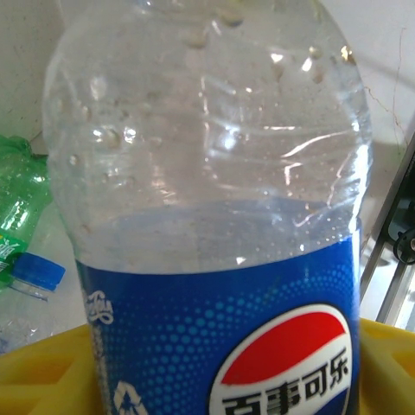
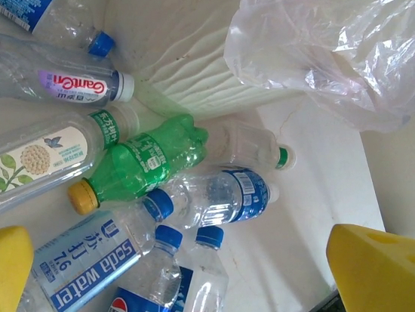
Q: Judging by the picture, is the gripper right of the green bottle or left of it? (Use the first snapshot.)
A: right
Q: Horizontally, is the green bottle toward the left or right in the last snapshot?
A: left
